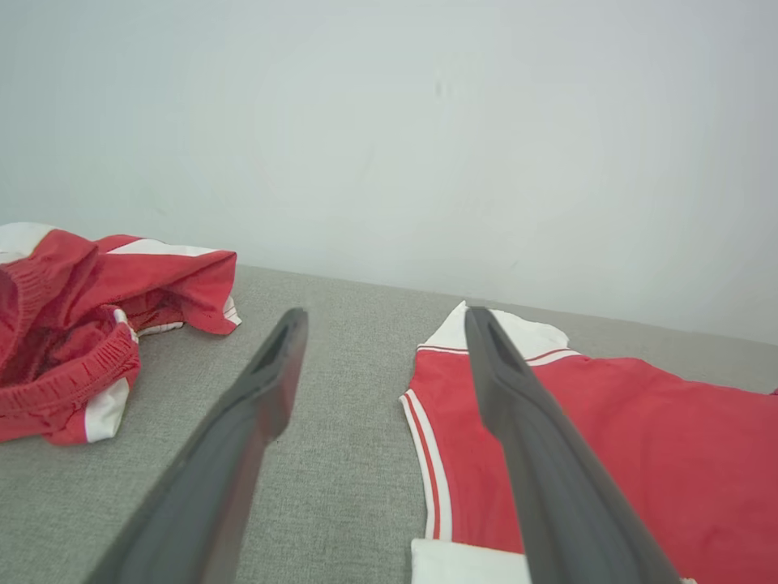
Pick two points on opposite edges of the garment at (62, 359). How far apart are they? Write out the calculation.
Actual span: about 12.7 cm
Opposite edges: (61, 444), (66, 231)
Span in the image = sqrt((66 - 61)^2 + (444 - 231)^2) = 213 px
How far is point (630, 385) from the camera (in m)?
0.316
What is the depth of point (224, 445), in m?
0.069
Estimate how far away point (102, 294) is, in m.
0.255
